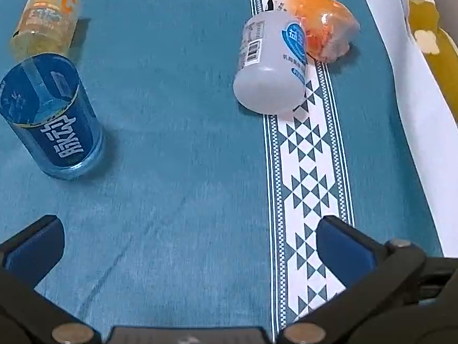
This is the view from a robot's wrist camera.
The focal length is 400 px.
Bucketing x into two bins where bin 0 is the right half, which does the blue translucent cup fall in, column 1 or column 0?
[A] column 0
[B] column 1
=> B
If the two objects switched spots, which would shift left in the camera's view, the white bottle at (x=271, y=69) or the blue translucent cup?
[A] the white bottle
[B] the blue translucent cup
=> A
